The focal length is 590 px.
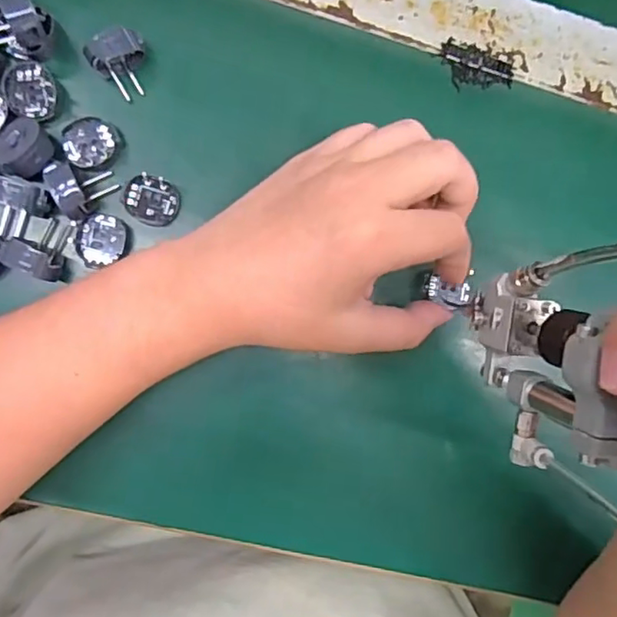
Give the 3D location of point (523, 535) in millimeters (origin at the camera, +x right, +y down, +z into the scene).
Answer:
(125, 131, 342)

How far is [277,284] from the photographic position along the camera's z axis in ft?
0.841

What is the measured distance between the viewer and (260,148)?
0.324 meters

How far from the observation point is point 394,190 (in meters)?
0.252

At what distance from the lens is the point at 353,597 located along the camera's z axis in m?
0.369

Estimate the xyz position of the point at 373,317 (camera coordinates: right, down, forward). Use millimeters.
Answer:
(32, 4, 286)

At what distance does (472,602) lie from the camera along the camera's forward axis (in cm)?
46.6

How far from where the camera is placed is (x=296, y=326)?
271mm

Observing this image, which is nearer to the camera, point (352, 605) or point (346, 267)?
point (346, 267)

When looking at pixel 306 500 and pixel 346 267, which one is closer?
pixel 346 267

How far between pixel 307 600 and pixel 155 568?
0.088 meters

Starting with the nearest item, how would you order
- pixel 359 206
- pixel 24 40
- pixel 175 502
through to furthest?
pixel 359 206 < pixel 24 40 < pixel 175 502

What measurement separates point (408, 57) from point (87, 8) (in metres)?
0.176

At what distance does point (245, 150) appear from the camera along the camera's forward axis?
324mm

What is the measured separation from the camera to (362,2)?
33.1 cm

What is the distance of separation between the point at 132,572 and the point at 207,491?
0.192ft

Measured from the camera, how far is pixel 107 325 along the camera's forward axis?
261mm

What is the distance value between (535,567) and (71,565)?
0.277 metres

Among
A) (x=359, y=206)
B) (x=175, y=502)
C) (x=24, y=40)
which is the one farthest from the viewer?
(x=175, y=502)

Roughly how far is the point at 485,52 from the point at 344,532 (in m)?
0.298

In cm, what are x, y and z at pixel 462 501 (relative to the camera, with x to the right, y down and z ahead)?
(9.2, 11.5, 35.3)

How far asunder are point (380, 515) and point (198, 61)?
28.4cm
